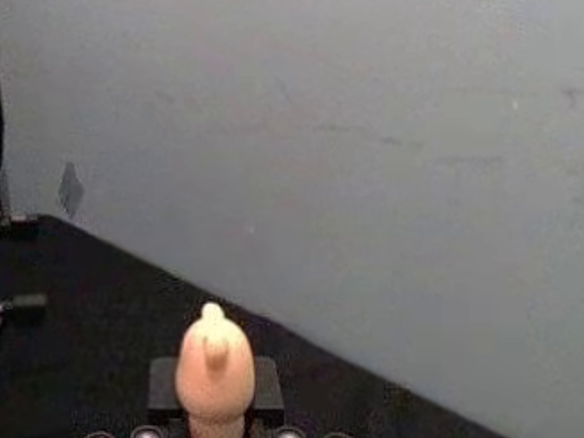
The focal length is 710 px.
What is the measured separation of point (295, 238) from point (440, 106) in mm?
175

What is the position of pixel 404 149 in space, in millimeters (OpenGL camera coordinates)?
(74, 48, -492)

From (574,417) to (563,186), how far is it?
0.452 ft

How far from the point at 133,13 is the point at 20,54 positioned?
0.286m

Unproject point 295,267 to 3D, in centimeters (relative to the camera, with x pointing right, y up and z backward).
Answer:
(0.1, -3.9, -59.3)

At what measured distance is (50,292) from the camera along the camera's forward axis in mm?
668

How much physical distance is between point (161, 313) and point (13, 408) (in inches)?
6.78

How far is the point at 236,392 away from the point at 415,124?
36.5 cm

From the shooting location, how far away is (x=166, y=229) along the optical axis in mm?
717

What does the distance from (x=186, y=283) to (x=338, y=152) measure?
9.38 inches

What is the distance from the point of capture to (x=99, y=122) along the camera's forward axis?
2.531 feet

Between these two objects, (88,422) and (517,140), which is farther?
(88,422)

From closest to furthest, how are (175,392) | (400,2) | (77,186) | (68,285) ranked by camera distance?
(175,392)
(400,2)
(68,285)
(77,186)

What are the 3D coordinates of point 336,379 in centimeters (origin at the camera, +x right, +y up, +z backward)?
(3.0, -11.5, -53.0)

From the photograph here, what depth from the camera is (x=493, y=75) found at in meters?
0.436

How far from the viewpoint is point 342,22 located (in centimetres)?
50.4

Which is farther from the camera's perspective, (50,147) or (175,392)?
(50,147)

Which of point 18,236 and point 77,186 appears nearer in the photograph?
point 18,236

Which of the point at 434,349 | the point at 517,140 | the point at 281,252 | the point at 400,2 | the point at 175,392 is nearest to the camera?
the point at 175,392

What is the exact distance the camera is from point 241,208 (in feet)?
2.055

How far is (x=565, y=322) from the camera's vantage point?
44.3cm

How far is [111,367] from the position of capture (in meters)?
0.536

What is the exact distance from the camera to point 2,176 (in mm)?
1002
